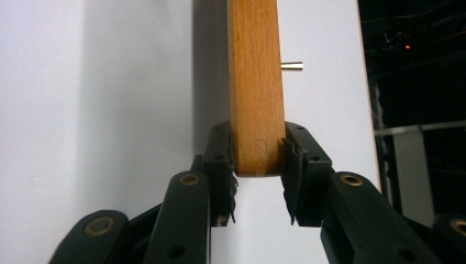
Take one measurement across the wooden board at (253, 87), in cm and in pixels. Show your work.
Real span: about 2.2 cm
Endpoints: (229, 88), (281, 86)
Span in pixels = sqrt((281 - 229)^2 + (88 - 86)^2) = 52 px
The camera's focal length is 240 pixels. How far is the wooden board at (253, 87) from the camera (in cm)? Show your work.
Depth = focal length * real span / span in pixels = 240 * 2.2 / 52 = 10.2 cm
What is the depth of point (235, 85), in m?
0.099
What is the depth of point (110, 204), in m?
0.147
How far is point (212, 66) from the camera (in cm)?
20.8
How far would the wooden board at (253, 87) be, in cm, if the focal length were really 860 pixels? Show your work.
Depth = focal length * real span / span in pixels = 860 * 2.2 / 52 = 36.4 cm
